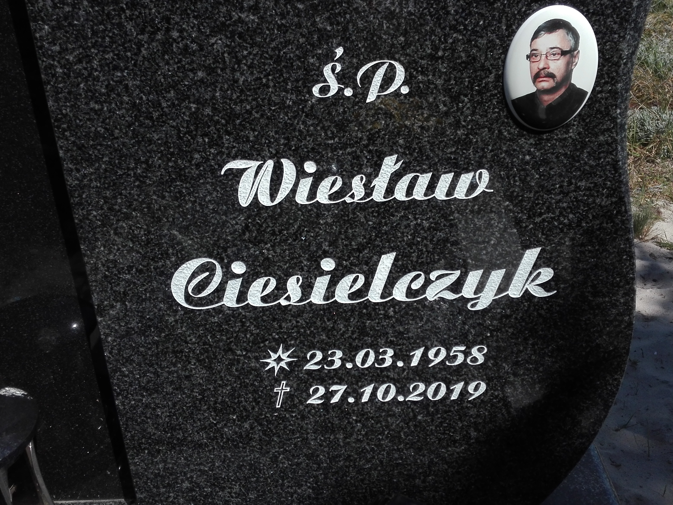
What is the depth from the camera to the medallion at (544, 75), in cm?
63.2
